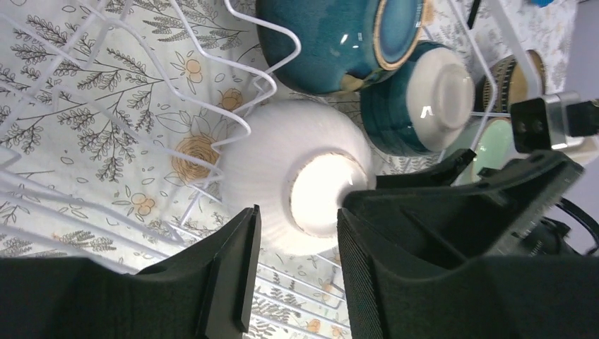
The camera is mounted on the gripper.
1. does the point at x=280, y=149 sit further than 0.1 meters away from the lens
Yes.
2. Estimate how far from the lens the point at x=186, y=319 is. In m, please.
The camera is 0.061 meters from the point at x=186, y=319.
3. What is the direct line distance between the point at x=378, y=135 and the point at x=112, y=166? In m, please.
About 0.223 meters, straight-line.
